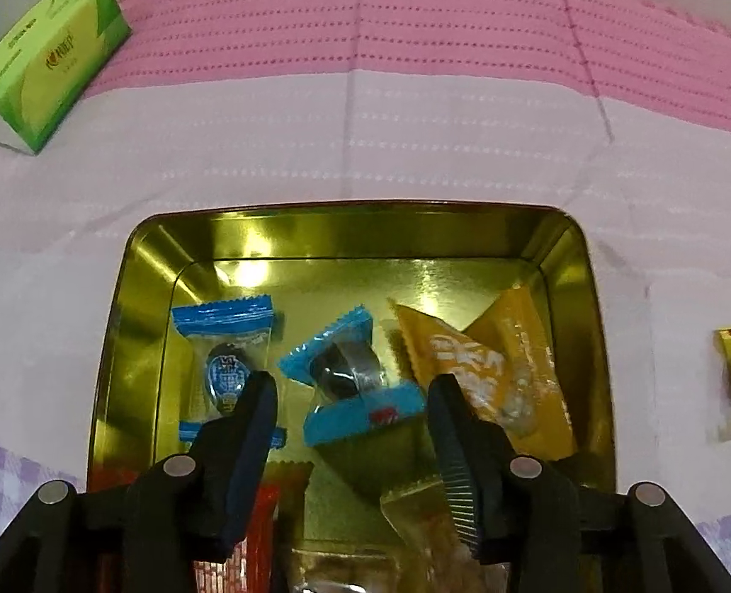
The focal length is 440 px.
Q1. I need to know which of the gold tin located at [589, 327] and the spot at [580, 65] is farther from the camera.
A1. Farther: the spot at [580, 65]

